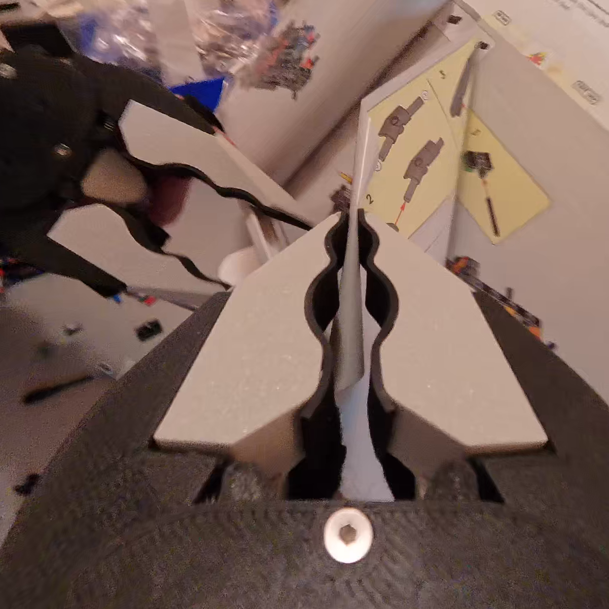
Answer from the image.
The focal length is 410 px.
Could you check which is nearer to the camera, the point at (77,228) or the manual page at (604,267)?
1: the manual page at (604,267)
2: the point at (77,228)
1
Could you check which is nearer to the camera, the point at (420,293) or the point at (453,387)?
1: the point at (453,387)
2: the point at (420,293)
1
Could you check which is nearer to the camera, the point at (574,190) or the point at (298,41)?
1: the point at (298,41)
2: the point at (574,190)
2
